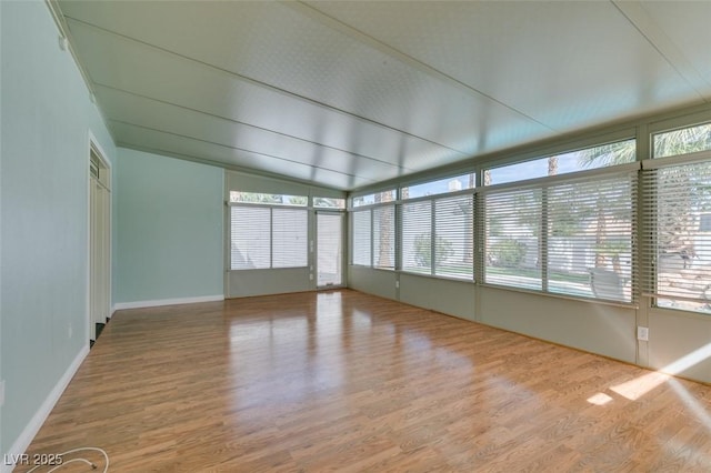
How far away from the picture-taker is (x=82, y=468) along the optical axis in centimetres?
168

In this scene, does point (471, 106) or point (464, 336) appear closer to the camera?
point (471, 106)

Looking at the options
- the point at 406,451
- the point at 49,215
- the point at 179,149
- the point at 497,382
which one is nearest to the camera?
the point at 406,451

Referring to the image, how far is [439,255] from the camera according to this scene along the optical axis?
17.8 ft

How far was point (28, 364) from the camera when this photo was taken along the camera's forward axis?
1889 millimetres

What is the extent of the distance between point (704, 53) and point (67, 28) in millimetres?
4425

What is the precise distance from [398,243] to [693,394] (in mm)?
4412

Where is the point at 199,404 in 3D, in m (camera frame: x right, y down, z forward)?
(-1.15, 1.24, 2.36)

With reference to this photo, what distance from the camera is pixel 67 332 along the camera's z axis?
2.65 meters

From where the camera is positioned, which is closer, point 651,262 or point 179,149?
point 651,262

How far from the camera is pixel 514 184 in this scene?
166 inches

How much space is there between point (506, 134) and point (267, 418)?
3.71 metres

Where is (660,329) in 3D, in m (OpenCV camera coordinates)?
(2.88, 0.88, 3.01)

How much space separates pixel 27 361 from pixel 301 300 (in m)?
4.68

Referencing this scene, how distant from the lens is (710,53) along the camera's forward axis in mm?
2062

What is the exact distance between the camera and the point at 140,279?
5605mm

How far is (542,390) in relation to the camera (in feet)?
8.58

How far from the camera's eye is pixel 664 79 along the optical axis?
7.82 ft

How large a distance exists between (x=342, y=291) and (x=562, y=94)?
5.84 m

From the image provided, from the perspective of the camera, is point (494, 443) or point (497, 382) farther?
point (497, 382)

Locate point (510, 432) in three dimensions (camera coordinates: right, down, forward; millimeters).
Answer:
(991, 1254, 2037)

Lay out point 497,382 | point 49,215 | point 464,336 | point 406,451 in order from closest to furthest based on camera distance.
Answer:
1. point 406,451
2. point 49,215
3. point 497,382
4. point 464,336

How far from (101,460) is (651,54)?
13.5 feet
